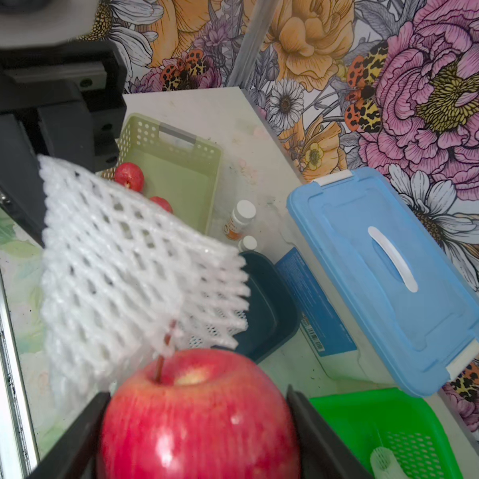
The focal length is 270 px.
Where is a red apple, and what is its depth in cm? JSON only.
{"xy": [205, 423], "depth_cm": 7.0}
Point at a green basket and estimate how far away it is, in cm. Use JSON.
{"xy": [379, 418], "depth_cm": 48.6}
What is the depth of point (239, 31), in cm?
74.0
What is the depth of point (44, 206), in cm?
11.3
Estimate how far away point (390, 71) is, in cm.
53.1
